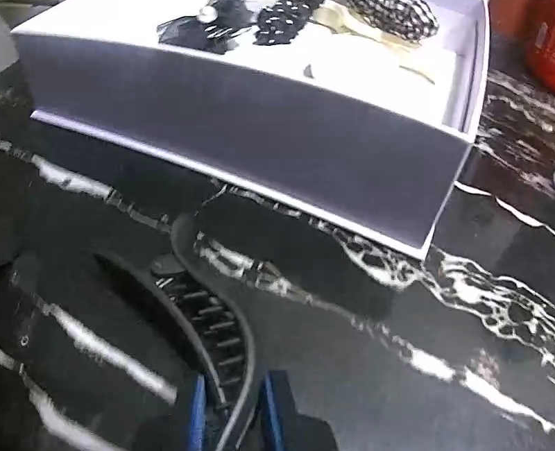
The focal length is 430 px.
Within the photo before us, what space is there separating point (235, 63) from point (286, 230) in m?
0.07

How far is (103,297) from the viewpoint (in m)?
0.14

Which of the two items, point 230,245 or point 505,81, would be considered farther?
point 505,81

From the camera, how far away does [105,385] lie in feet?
0.40

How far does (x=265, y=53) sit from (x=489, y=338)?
8.46 inches

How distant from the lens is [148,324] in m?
0.14

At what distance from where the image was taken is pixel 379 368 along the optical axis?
0.13 meters

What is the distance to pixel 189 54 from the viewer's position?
0.15 m

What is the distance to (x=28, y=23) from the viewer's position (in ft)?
0.60

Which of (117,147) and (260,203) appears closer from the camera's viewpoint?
(260,203)

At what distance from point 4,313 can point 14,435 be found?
49 millimetres

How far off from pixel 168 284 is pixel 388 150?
8.9cm

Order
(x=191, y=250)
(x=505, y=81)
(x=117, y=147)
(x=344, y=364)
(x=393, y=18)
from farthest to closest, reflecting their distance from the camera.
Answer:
(x=505, y=81), (x=393, y=18), (x=117, y=147), (x=191, y=250), (x=344, y=364)

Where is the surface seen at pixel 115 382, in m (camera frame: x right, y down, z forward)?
(-0.052, 0.050, 0.123)

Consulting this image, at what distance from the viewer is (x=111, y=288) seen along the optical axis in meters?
0.15

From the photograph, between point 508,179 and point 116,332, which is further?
point 508,179

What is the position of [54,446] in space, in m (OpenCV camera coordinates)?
(-0.068, 0.068, 0.106)

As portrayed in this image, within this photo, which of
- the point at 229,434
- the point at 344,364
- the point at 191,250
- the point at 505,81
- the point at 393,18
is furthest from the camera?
the point at 505,81

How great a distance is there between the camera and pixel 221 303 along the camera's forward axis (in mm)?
138

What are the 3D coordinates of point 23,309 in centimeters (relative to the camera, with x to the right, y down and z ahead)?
(-9.5, 3.0, 13.7)

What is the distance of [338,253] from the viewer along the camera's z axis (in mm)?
164

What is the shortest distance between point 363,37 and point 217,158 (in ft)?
0.50

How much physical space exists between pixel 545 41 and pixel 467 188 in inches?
7.97
